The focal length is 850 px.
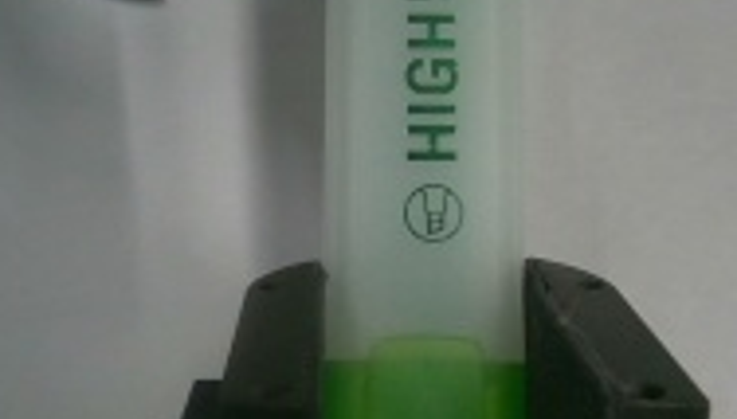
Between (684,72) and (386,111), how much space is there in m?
0.087

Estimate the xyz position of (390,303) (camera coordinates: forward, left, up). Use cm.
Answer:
(8.5, -0.2, -0.9)

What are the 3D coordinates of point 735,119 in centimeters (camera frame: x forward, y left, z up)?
(15.4, -6.5, 1.6)

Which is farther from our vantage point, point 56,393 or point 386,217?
point 56,393

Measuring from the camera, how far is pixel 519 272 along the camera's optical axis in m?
0.088

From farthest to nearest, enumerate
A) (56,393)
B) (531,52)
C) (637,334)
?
(531,52) → (56,393) → (637,334)

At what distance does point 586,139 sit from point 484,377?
7.8cm

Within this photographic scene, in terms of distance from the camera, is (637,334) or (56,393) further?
(56,393)

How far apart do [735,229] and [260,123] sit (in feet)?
0.273

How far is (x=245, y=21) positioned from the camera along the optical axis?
15.3cm

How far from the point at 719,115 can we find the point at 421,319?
0.094 metres

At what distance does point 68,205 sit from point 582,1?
0.098 meters

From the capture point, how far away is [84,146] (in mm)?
145

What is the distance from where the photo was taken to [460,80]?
9.0 cm

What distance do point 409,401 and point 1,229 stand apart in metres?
0.089

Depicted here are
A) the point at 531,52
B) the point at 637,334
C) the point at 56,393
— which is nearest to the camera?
the point at 637,334

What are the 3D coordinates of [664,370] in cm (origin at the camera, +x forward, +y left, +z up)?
(7.4, -2.6, -1.4)

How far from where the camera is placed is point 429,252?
0.281 feet

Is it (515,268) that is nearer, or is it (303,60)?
(515,268)

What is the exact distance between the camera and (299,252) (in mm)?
142

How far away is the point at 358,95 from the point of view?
0.298 ft

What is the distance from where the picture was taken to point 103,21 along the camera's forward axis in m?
0.152

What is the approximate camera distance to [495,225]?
8.7cm
